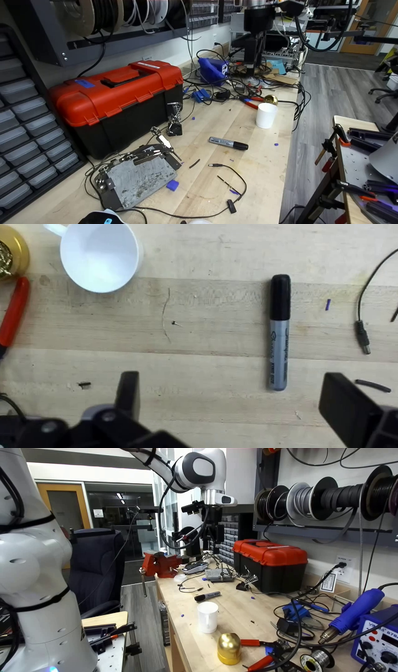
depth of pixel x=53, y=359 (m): 0.406
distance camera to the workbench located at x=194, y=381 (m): 0.425
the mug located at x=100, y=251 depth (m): 0.313
